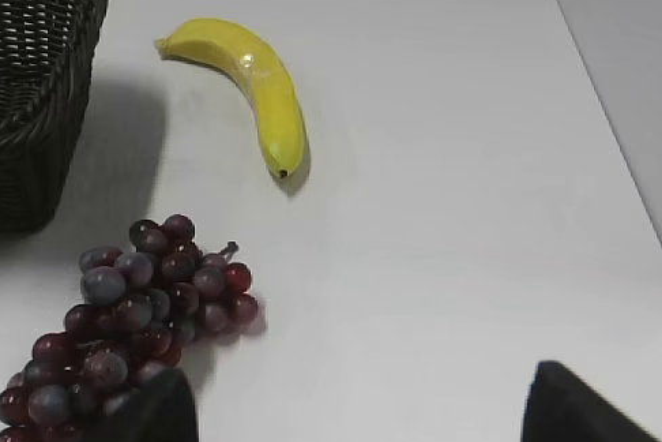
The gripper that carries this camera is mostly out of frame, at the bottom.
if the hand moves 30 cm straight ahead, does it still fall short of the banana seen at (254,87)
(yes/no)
yes
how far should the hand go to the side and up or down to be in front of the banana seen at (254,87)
left by 7.2 cm and up by 0.1 cm
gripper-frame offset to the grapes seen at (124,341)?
left by 11.3 cm, down by 8.6 cm and forward by 18.5 cm
